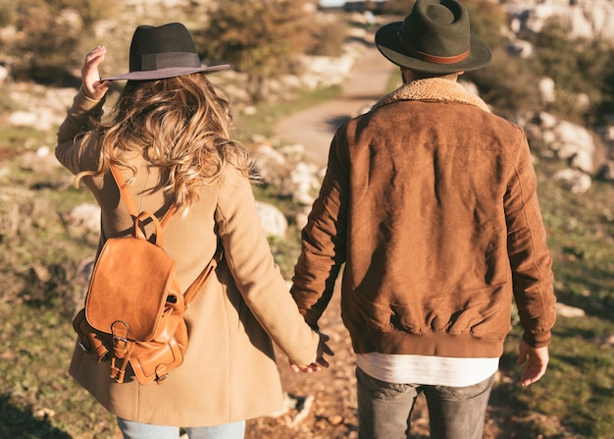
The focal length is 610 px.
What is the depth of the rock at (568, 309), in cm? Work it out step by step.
Endpoints: (555, 307), (584, 315)
True span ≈ 31.0 cm
Span in pixels = √((584 - 555)² + (315 - 307)²) = 30 px
Depth = focal length · true span / span in pixels = 610 · 31.0 / 30 = 630.3 cm
